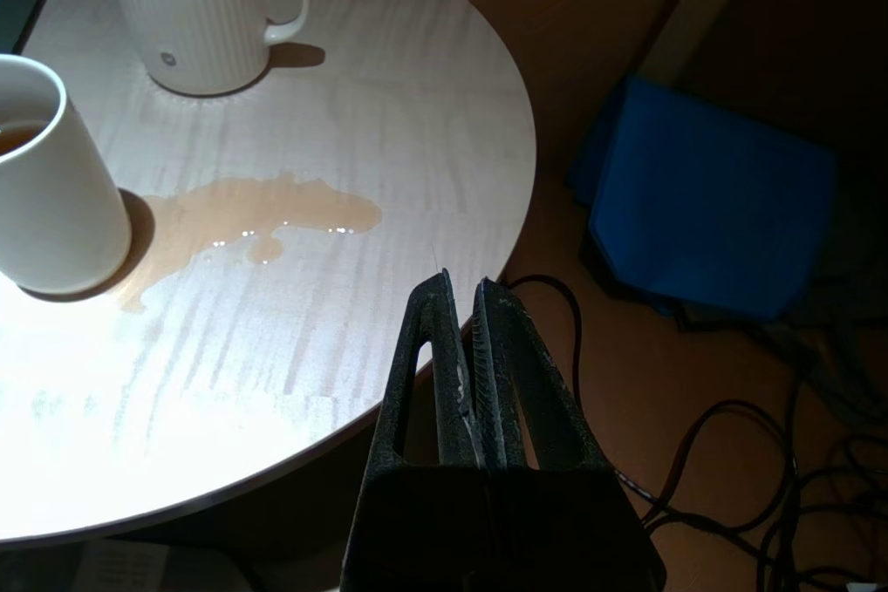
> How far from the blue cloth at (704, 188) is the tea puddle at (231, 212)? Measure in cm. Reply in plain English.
As the crow flies, the tea puddle at (231, 212) to the blue cloth at (704, 188) is 54.5 centimetres.
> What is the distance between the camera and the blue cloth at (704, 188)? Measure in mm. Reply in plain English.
In camera coordinates, the blue cloth at (704, 188) has a depth of 647 millimetres.
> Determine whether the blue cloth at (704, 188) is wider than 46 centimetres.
No.
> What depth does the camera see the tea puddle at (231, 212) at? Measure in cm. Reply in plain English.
The range from the camera to the tea puddle at (231, 212) is 34.7 centimetres.
